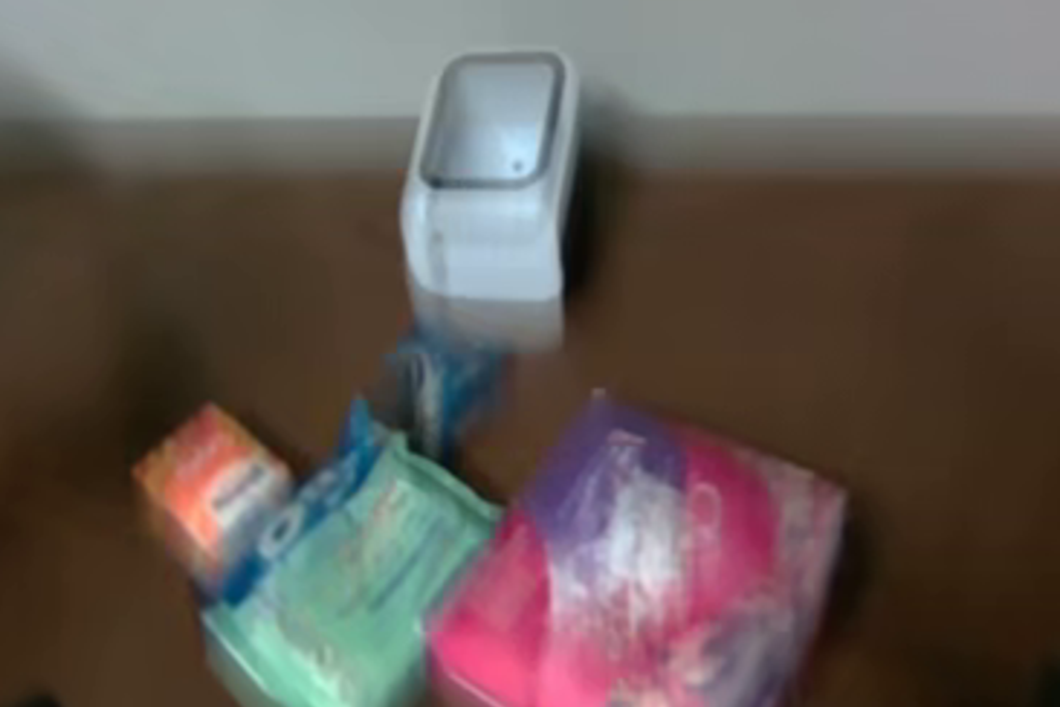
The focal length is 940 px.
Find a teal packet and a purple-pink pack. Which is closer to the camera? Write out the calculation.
Teal packet: pixel (351, 566), depth ≈ 39.6 cm
Purple-pink pack: pixel (624, 627), depth ≈ 33.6 cm
Compare the depths: 33.6 < 39.6
Answer: purple-pink pack
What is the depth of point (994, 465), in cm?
39.7
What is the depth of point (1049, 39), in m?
0.46
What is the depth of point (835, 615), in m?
0.38
